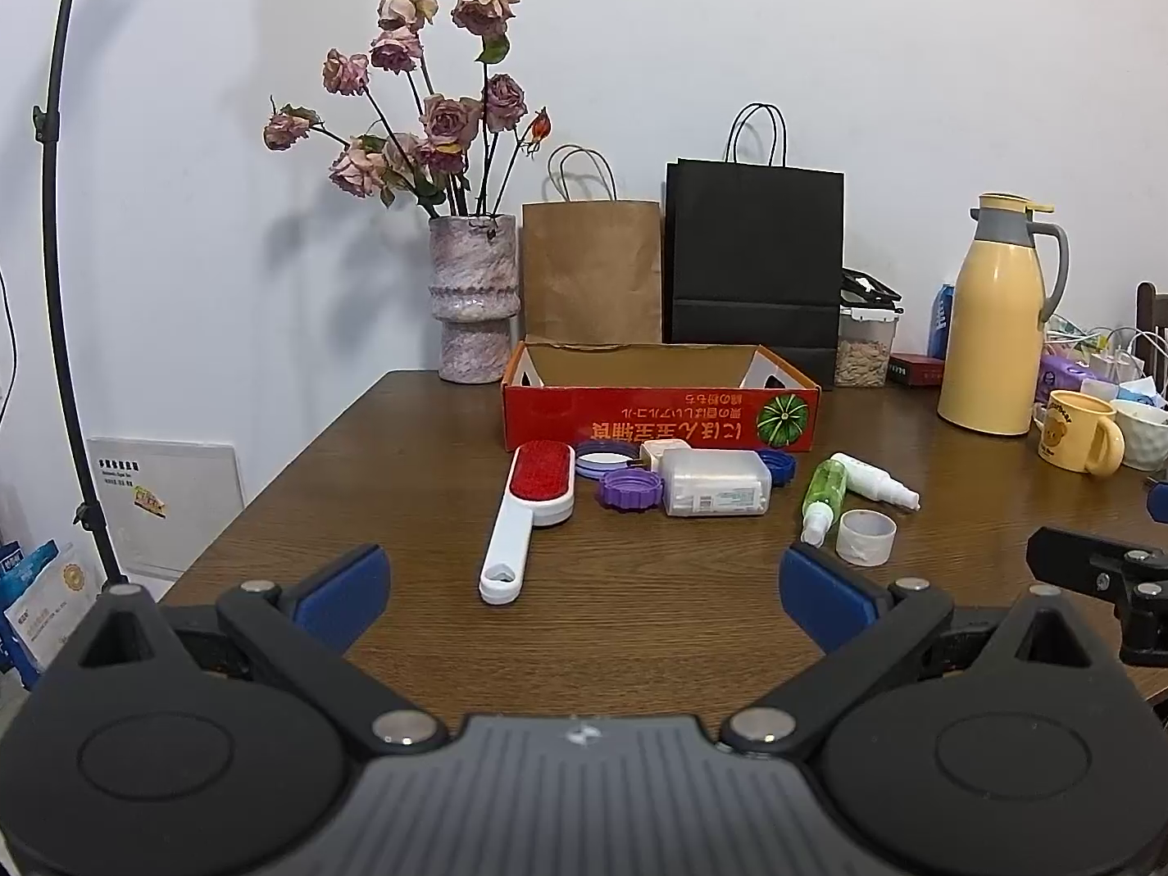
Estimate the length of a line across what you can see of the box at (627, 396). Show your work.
Real size ≈ 32.7 cm
Opposite edges: (502, 396), (819, 397)
Size in the image = √((819 - 502)² + (397 - 396)²) = 317 px
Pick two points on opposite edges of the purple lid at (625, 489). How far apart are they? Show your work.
Real size ≈ 5.2 cm
Opposite edges: (598, 489), (662, 489)
Size in the image = 662 - 598 = 64 px
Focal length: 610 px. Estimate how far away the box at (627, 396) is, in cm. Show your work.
Depth = focal length · real size / size in the image = 610 · 32.7 / 317 = 62.9 cm
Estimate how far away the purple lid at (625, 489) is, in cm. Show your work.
Depth = focal length · real size / size in the image = 610 · 5.2 / 64 = 49.6 cm
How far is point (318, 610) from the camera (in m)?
0.10
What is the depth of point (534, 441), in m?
0.62
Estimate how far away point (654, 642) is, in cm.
33.9
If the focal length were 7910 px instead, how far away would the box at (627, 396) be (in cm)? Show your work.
Depth = focal length · real size / size in the image = 7910 · 32.7 / 317 = 816.0 cm
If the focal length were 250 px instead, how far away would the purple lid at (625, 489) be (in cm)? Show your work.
Depth = focal length · real size / size in the image = 250 · 5.2 / 64 = 20.3 cm
